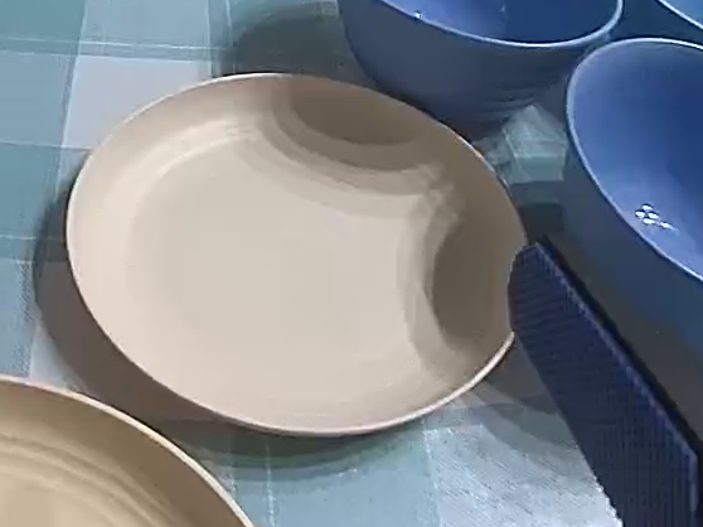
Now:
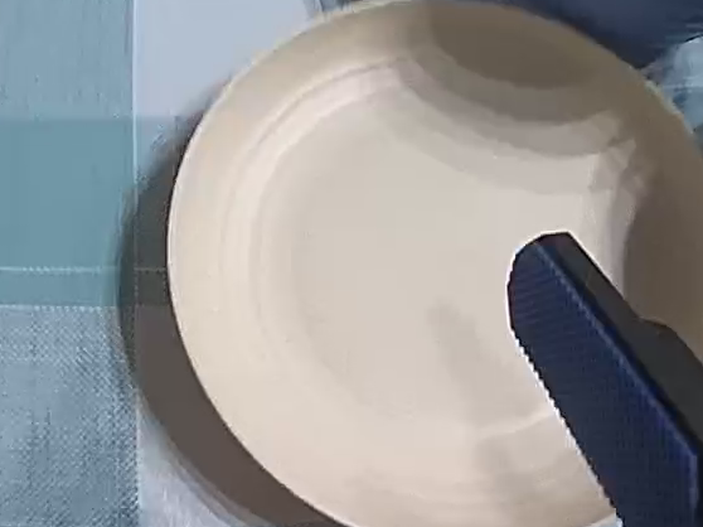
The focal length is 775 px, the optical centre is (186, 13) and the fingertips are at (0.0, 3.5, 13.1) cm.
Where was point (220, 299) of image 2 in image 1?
[104, 261]
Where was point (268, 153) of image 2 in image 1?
[149, 172]
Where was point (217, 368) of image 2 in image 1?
[101, 302]
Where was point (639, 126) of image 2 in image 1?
[454, 174]
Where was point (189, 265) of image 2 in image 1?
[82, 238]
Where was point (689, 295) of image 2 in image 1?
[483, 294]
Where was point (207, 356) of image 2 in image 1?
[94, 294]
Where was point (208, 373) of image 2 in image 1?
[94, 304]
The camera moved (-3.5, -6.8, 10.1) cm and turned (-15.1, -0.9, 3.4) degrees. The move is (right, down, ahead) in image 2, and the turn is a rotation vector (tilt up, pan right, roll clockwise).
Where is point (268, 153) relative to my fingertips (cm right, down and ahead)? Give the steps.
In image 1: (149, 172)
Lens distortion: small
Without the rotation = (149, 172) rotated by (15.1, 0.9, -3.4) degrees = (165, -33)
Disparity in y = -33 - 153 = -186 px
Pixels from centre = -33 - 13 = -46 px
Depth = (focal length * move down - pixels from centre * move ahead) / disparity = (775 * (-6.8) - (-46) * 10.1) / (-186) = (-5270 - (-464.6)) / (-186) = -4805.4 / (-186) = 25.8 cm
Right of the camera = (x - centre x) * depth / focal length = (268 - 186) * 25.8 / 775 = 2.7 cm
Down from the camera = (y - centre y) * depth / focal length = (153 - 13) * 25.8 / 775 = 4.7 cm
Offset = (right, down, depth) - fingertips = (2.7, 4.7, 25.8) - (0.0, 3.5, 13.1) = (2.7, 1.2, 12.7) cm
Would the fingertips close on that exact spot? no
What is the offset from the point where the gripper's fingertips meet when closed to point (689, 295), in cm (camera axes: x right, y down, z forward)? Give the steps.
In image 1: (483, 294)
Lens distortion: too large to triangulate
Depth: about 21.1 cm
Right of the camera: about 17.2 cm
Down from the camera: about 9.6 cm
Offset = (right, down, depth) - fingertips = (17.2, 9.6, 21.1) - (0.0, 3.5, 13.1) = (17.2, 6.1, 8.0) cm
Would the fingertips close on that exact spot? no
